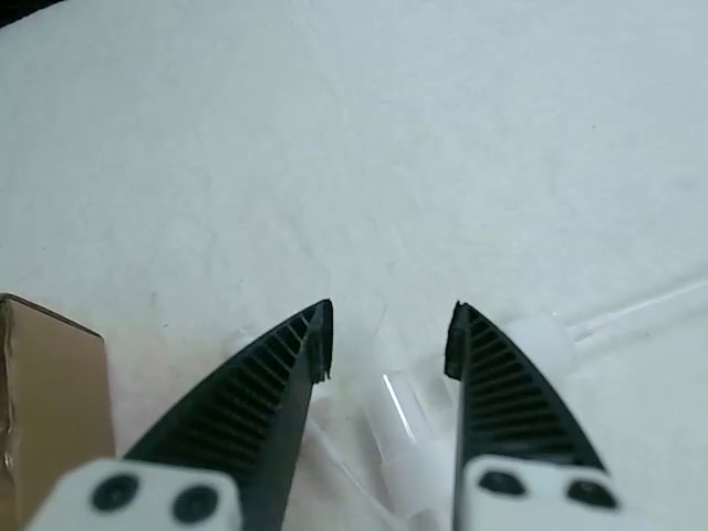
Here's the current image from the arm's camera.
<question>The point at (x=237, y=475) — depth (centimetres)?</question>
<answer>Around 8.1 cm.</answer>
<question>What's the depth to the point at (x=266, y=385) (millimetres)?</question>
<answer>Around 105 mm.</answer>
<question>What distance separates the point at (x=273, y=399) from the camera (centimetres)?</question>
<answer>Around 10.2 cm.</answer>
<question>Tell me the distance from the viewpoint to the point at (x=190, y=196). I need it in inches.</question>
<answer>Around 9.6 in.</answer>
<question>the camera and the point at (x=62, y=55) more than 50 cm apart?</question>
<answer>No.</answer>
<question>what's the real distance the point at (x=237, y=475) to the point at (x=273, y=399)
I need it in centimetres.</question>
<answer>Around 2.2 cm.</answer>
